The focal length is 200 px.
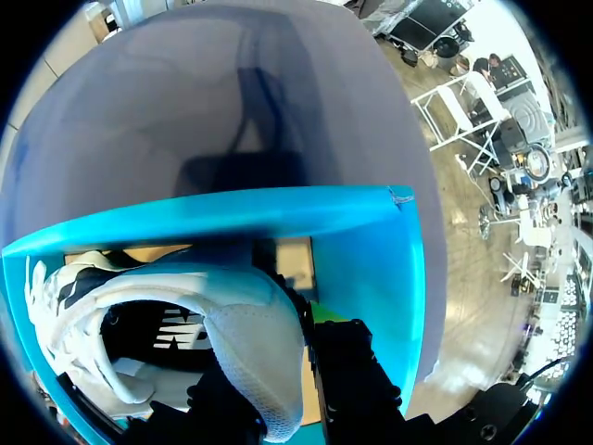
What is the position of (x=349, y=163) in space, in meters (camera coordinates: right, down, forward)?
(0.066, -0.076, 0.222)

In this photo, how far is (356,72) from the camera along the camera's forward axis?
24.4 cm

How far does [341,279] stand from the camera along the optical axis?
133 mm

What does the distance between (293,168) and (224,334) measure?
0.591 ft

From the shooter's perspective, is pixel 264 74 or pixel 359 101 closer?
pixel 264 74

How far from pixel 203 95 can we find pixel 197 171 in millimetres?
113

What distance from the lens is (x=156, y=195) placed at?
0.567ft

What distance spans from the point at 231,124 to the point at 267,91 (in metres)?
0.070

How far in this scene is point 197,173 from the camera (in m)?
0.185

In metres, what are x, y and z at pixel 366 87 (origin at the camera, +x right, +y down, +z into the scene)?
(0.116, -0.226, 0.244)

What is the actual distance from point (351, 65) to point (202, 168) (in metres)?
0.301

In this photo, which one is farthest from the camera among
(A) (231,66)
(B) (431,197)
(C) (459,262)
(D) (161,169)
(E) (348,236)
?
(C) (459,262)

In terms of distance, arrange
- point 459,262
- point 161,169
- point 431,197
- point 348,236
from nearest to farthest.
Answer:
point 348,236 → point 161,169 → point 431,197 → point 459,262

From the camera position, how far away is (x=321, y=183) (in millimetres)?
212

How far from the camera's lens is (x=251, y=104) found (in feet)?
0.665

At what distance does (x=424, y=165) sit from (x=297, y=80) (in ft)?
0.765

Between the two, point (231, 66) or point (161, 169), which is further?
point (231, 66)

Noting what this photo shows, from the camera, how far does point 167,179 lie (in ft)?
0.580

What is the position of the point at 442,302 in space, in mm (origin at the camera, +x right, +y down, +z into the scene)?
(249, 128, 244)

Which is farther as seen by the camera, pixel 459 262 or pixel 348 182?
pixel 459 262

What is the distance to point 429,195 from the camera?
0.250m

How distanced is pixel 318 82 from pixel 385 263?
266 mm

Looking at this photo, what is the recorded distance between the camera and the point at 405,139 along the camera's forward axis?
249 mm
